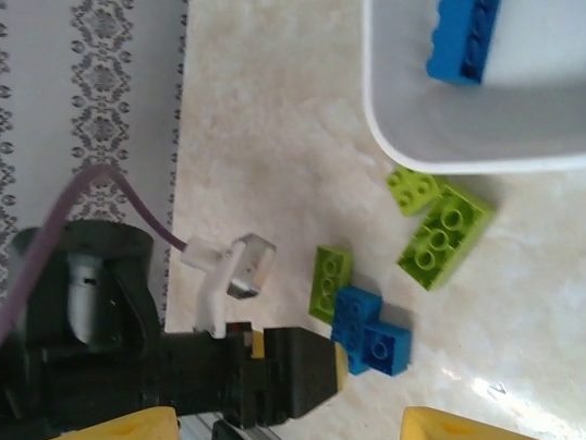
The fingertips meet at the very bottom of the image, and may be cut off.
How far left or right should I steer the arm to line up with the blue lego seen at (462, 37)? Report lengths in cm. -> About 9.8 centimetres to the right.
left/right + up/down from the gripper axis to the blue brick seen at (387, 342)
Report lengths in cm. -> Move 7.4 centimetres to the right and 11.6 centimetres down.
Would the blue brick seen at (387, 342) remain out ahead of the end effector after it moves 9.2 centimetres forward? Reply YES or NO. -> YES
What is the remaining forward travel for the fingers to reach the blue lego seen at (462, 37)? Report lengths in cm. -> Still 19.8 centimetres.
